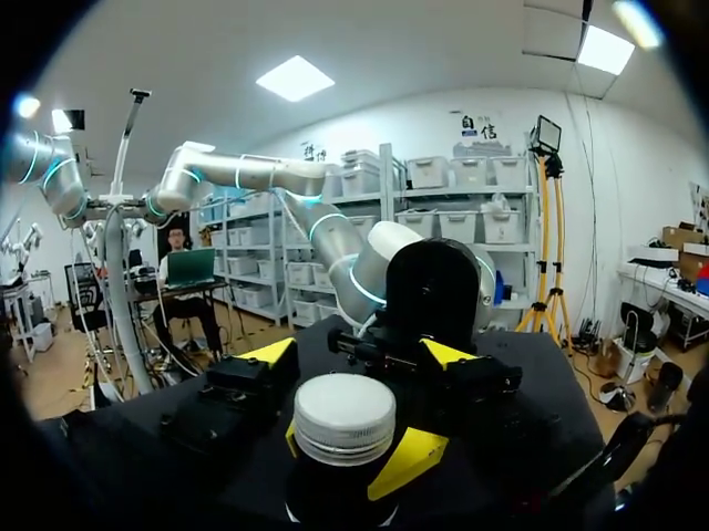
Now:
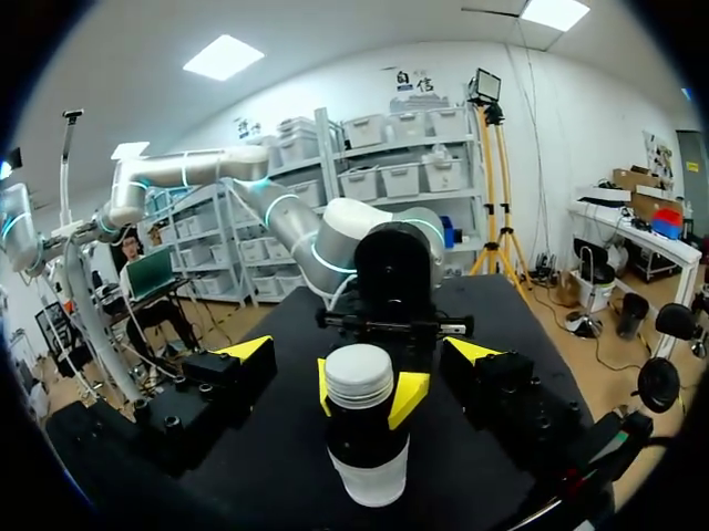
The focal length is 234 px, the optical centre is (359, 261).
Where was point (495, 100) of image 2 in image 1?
[555, 150]
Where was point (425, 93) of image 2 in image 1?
[489, 140]
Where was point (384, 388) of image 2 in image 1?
[376, 445]
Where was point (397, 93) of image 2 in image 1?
[461, 138]
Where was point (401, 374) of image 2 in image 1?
[408, 430]
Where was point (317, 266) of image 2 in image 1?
[352, 291]
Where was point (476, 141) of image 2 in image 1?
[535, 193]
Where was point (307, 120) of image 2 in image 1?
[371, 153]
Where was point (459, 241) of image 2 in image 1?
[507, 298]
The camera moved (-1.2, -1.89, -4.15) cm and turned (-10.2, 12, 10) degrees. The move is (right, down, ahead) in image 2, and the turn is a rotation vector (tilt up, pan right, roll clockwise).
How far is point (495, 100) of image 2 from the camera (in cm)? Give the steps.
Same point in image 1: (555, 150)
Lens distortion: too large to triangulate
Depth ≈ 117.1 cm
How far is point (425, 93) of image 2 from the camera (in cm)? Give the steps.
Same point in image 1: (489, 140)
Lens distortion: too large to triangulate
Depth ≈ 177.8 cm
